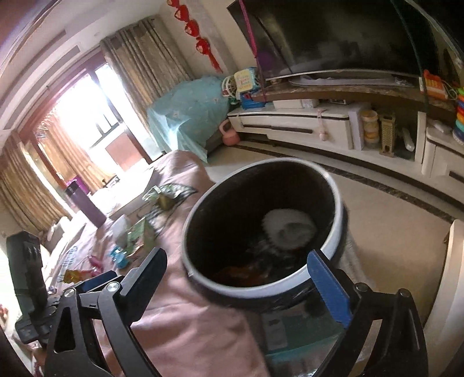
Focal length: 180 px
**Question:** How wide do my fingers need to spread to hold the white paper near [290, 232]? Round it. Tell me briefly.
**Answer:** Just about 7 centimeters.

**Question:** If I'm looking through this camera, how far away is the bin near [261, 228]? Round it. Tell me briefly.
**Answer:** Roughly 30 centimeters from the viewpoint.

**Question:** How far from the camera would you say the white paper near [290, 232] is? Round it. Tell me briefly.
**Answer:** Somewhere near 26 centimeters.

**Question:** Now find how far the bin near [261, 228] is from the white paper near [290, 232]. Round it. Tell me briefly.
**Answer:** About 6 centimeters apart.

